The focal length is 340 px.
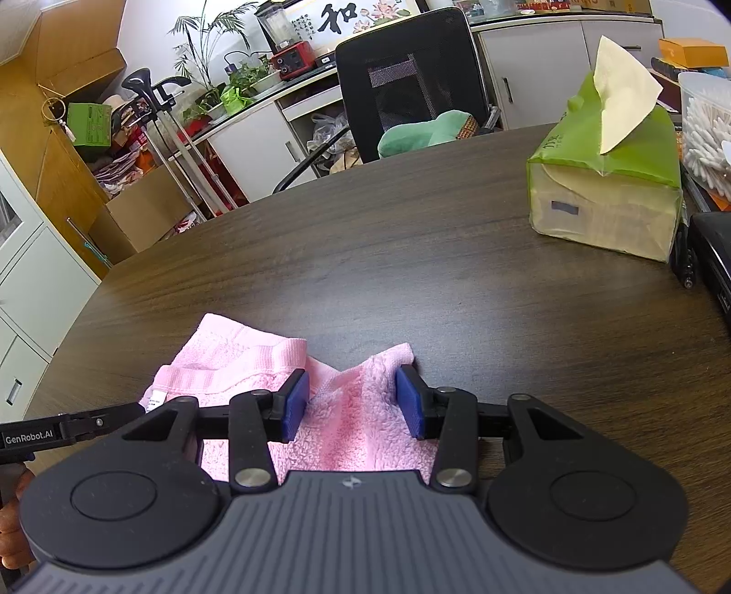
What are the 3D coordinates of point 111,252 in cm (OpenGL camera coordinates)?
(-120.8, 23.5, -137.0)

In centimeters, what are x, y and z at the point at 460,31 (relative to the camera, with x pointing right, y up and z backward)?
(23.2, 59.3, -55.3)

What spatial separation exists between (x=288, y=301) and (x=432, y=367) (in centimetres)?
12.7

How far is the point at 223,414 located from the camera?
0.09 meters

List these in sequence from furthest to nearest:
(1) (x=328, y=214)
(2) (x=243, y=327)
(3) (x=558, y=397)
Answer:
(1) (x=328, y=214) → (2) (x=243, y=327) → (3) (x=558, y=397)

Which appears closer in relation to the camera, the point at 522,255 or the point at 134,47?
the point at 522,255

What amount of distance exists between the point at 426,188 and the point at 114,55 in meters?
2.51

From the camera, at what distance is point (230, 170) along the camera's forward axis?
145.1cm

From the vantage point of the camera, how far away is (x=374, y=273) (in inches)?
9.11

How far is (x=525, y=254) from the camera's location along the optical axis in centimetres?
18.5

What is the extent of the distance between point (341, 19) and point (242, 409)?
183.6 centimetres

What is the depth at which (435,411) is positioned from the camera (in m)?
0.10

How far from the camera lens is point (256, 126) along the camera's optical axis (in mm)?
1265

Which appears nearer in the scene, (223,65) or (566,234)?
(566,234)

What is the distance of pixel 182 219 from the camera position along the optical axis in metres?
1.58

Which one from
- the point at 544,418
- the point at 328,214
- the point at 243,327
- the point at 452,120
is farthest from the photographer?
the point at 452,120

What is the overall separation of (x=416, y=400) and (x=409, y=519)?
5.5cm

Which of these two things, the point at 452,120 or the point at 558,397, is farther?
the point at 452,120

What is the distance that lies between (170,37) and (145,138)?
66.0cm

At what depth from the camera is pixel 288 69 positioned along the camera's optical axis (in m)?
1.29

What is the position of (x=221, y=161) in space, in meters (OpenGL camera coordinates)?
(-0.644, 0.666, -1.468)

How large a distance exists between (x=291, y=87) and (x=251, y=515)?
4.586 ft

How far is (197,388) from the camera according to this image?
0.18m
